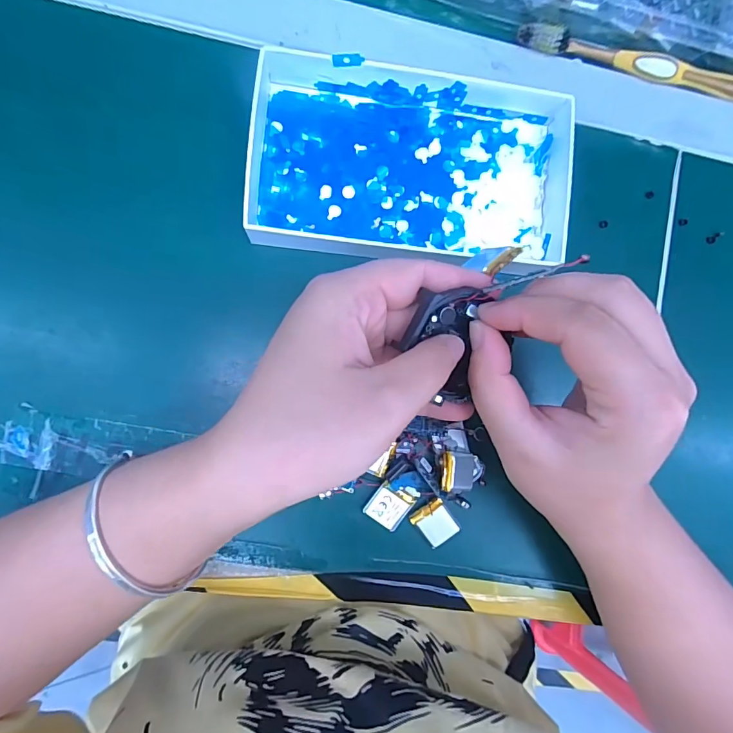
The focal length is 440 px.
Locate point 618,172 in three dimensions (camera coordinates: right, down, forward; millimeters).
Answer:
(160, -123, 280)

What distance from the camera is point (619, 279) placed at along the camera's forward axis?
0.543 feet

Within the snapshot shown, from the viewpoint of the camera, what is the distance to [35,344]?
23.6 centimetres

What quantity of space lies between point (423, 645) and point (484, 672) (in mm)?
48

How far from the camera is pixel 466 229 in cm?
25.8

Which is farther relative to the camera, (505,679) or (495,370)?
(505,679)

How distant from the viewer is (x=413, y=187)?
0.257 m

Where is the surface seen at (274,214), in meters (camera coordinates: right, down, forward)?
(-0.053, -0.087, 0.251)

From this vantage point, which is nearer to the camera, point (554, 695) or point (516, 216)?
point (516, 216)

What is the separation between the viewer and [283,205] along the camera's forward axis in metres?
0.252

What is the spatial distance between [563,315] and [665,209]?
192mm

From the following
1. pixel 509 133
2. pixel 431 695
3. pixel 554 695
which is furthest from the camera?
pixel 554 695

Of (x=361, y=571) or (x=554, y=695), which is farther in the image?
(x=554, y=695)

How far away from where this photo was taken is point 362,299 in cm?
16.8

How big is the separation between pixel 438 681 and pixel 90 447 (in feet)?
0.864

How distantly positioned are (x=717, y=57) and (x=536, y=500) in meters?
0.323

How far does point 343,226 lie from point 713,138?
249 mm

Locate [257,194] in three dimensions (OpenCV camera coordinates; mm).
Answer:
(-62, -98, 252)

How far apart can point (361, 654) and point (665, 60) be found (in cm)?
42.4

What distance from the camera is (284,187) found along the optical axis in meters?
0.252

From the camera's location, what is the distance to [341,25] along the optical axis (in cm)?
26.2

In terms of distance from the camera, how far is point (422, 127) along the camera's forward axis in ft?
0.856

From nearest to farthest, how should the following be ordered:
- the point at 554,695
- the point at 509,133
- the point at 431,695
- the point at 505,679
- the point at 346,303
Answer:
the point at 346,303 → the point at 431,695 → the point at 509,133 → the point at 505,679 → the point at 554,695
